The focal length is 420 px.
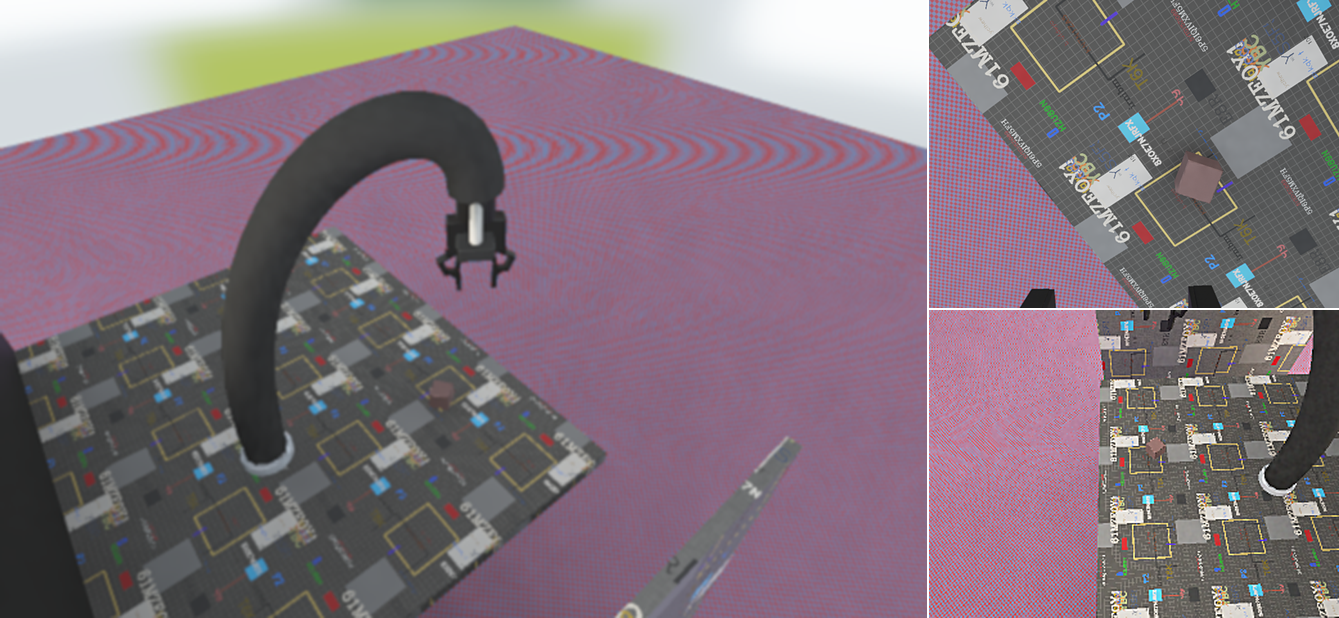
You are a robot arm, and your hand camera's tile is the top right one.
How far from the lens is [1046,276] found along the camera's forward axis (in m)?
1.54

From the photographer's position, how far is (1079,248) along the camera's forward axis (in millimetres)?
1506

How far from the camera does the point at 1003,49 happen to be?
450 mm

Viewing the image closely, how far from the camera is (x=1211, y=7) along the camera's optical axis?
0.43 meters

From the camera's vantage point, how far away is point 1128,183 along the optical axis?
0.48m

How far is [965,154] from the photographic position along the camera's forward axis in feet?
4.68

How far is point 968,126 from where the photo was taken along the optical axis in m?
1.40

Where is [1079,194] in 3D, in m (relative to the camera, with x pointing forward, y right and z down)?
(0.492, -0.063, 0.046)

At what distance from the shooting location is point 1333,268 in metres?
0.50

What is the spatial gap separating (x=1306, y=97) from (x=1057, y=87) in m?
0.27

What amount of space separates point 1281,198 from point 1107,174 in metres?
0.20

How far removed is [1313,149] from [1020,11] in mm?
348

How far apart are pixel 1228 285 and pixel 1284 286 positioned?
0.224ft

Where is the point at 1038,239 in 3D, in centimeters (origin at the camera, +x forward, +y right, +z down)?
(150.4, -33.6, 30.3)

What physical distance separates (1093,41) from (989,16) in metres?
0.11

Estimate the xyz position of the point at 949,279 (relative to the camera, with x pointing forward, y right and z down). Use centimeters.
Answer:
(156.5, -67.4, 45.9)

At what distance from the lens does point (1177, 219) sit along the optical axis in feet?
1.62
